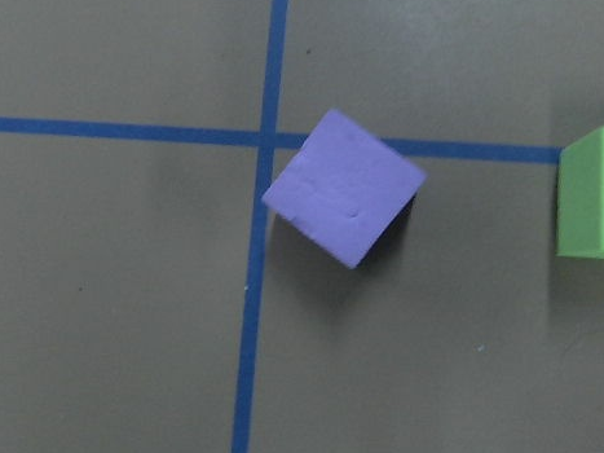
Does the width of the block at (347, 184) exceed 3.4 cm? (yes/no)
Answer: yes
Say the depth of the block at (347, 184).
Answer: That's 11.5 in.
